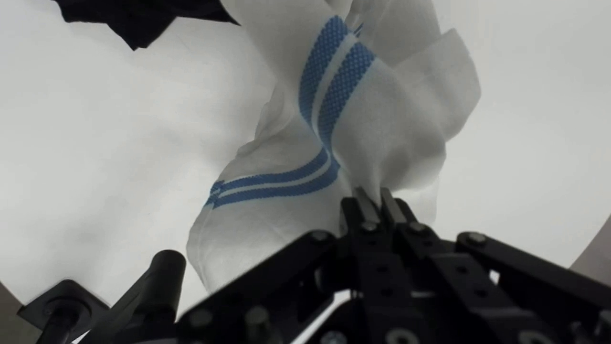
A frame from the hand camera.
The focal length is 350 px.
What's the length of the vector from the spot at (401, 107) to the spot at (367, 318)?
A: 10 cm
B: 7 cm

A

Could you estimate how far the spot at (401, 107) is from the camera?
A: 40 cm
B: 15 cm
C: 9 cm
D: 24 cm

B

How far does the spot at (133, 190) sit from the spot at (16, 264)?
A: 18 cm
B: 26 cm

A

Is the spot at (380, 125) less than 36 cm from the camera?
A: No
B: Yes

B

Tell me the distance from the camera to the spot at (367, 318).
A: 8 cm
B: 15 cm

A

